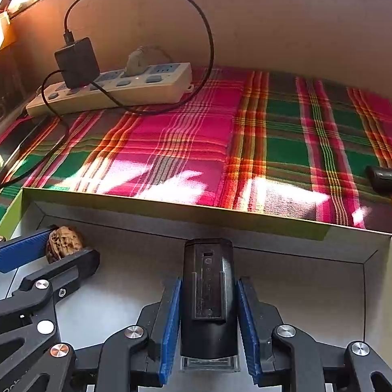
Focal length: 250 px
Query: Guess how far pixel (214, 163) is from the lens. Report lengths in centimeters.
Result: It's about 19.5 centimeters away.
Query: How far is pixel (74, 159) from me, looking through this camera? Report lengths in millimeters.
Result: It's about 222 millimeters away.
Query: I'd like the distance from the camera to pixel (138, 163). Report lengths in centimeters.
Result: 20.3 centimeters or so.
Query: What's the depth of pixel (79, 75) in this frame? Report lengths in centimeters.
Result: Roughly 28.4 centimeters from the viewpoint.
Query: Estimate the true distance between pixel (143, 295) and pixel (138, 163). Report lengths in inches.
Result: Estimated: 4.4 inches.
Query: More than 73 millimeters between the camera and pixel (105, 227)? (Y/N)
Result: Y
